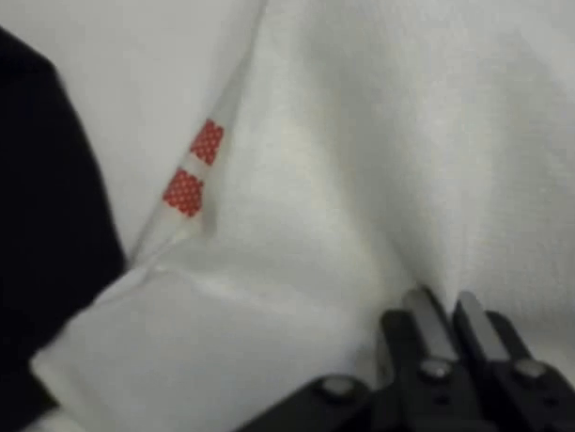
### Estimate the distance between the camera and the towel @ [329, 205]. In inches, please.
6.6 in

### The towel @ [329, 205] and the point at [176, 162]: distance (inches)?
2.0 in

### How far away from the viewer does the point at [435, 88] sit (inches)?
6.2 in

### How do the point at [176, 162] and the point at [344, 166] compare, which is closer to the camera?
the point at [344, 166]

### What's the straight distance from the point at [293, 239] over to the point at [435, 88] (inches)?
1.9 in

